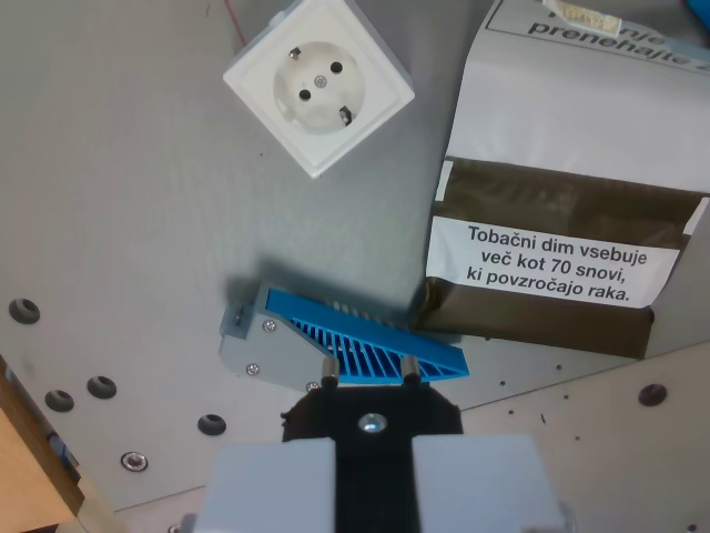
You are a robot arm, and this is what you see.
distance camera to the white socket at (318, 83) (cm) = 30.8
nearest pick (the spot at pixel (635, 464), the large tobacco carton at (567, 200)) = large tobacco carton at (567, 200)
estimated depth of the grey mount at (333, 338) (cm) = 37.6
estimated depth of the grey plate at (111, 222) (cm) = 37.5
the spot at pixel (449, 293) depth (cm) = 38.6
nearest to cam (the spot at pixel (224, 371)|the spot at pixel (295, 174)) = spot at pixel (295, 174)
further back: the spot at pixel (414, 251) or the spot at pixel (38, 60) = spot at pixel (414, 251)
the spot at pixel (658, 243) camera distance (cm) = 38.2
